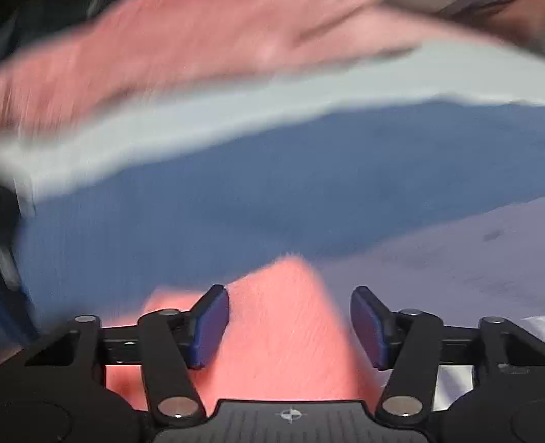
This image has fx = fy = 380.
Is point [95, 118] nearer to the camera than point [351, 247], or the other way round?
point [351, 247]

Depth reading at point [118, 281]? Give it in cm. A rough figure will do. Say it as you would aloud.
twenty-two centimetres

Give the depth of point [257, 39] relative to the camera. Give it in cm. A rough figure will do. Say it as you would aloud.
thirty-nine centimetres

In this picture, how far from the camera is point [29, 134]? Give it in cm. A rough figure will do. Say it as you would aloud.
thirty-four centimetres

